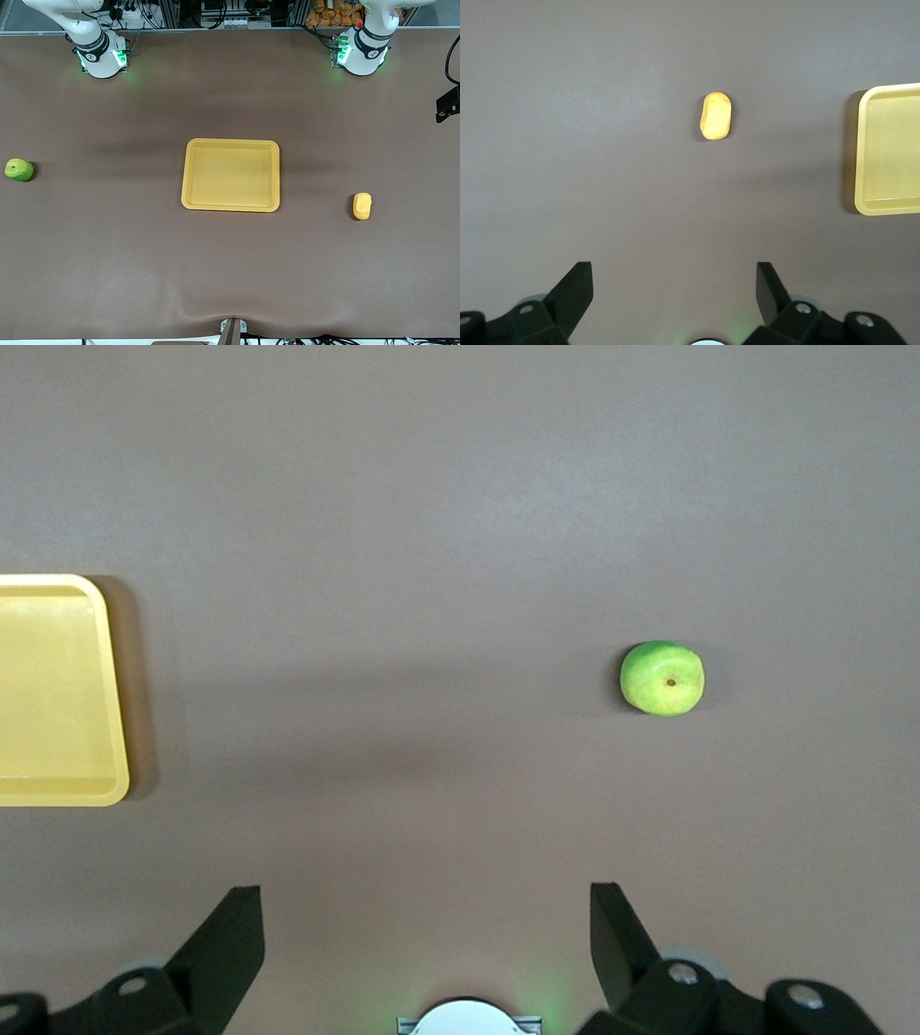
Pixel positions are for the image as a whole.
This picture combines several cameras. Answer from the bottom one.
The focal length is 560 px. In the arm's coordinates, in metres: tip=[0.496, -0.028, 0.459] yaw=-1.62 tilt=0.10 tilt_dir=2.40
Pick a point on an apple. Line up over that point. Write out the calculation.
Apple: pixel (662, 677)
Where the gripper would land: (476, 665)
Error right in the picture ≈ 0.186 m
Error up in the picture ≈ -0.004 m
Picture right, in the arm's axes = (cos(yaw), sin(yaw)) = (cos(-1.62), sin(-1.62)) = (-0.049, -0.999)
Picture up, in the arm's axes = (-sin(yaw), cos(yaw)) = (0.999, -0.049)
Move = error right × picture right + error up × picture up = 0.186 × (-0.049, -0.999) + (-0.004) × (0.999, -0.049) = (-0.013, -0.186) m
Goal = tip + move = (0.496, -0.028) + (-0.013, -0.186) = (0.483, -0.214) m
Length of the move = √((-0.013)² + (-0.186)²) = 0.186 m
Lined up to begin with (within 0.02 m)? 0.186 ≥ 0.02, so no
